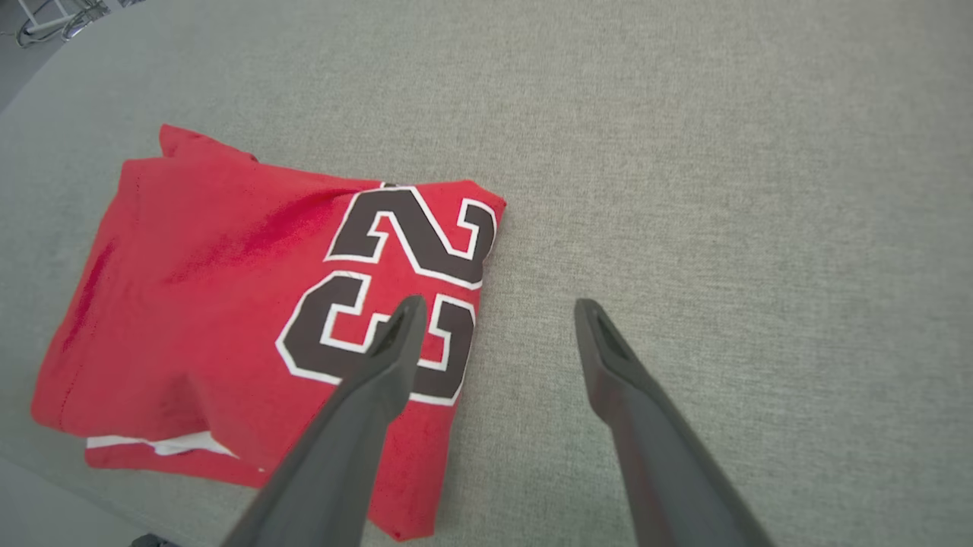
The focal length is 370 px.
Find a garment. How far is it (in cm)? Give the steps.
Pixel: (258, 259)
Edges: (229, 481), (298, 171)
Size in pixels = √((298 − 229)² + (481 − 171)²) = 318 px
True size ≈ 15.9 cm
Distance from the camera = focal length × true size ÷ size in pixels = 370 × 15.9 ÷ 318 = 18.5 cm
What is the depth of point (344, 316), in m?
0.151
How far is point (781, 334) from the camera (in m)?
0.152
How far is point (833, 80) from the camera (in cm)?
18.9
